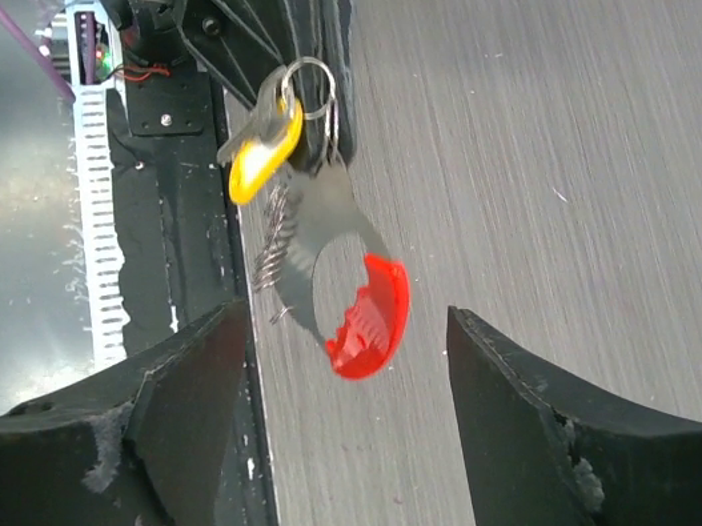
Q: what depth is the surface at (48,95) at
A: 48.4 centimeters.
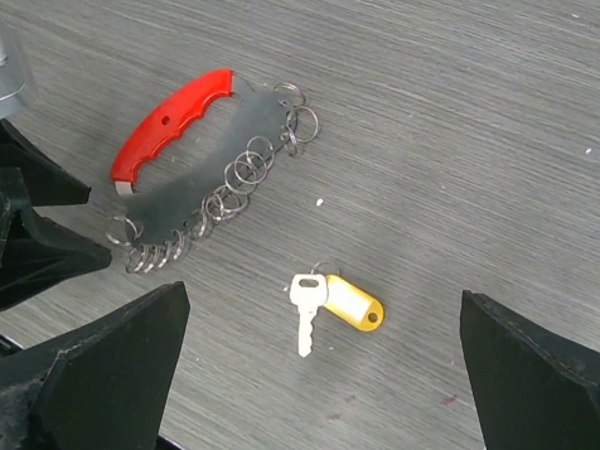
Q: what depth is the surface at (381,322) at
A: 31.0 centimeters.
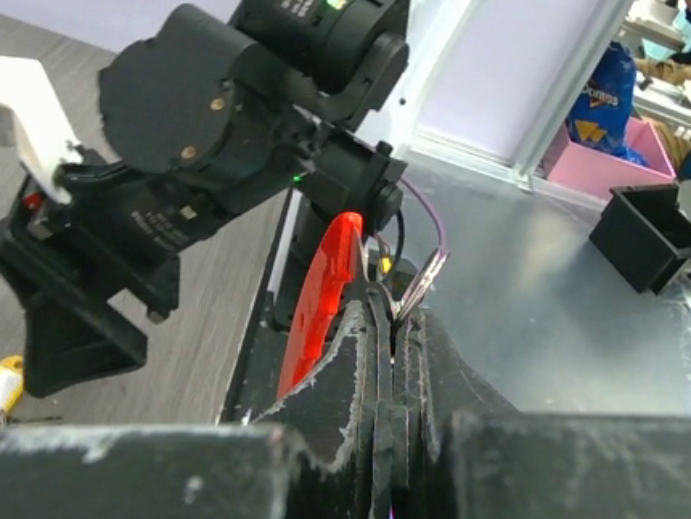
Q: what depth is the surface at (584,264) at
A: 75.1 centimeters.
